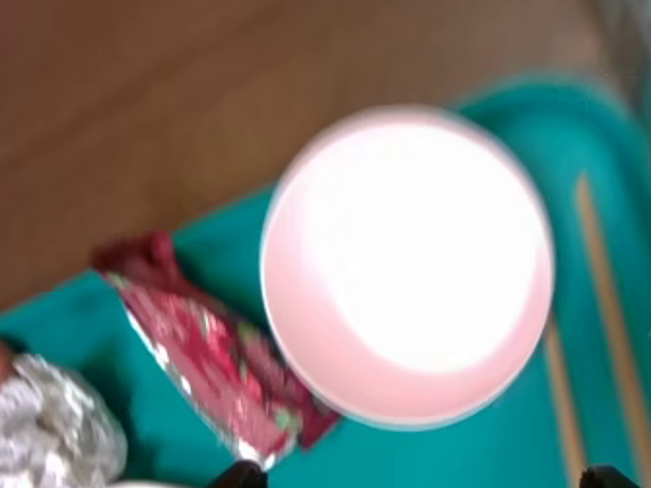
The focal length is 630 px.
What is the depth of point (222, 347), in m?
0.276
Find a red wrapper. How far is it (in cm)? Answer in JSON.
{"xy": [216, 354], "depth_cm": 27.7}
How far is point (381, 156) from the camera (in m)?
0.246
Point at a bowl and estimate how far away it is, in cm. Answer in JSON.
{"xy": [407, 238], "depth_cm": 26.5}
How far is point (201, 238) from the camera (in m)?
0.314
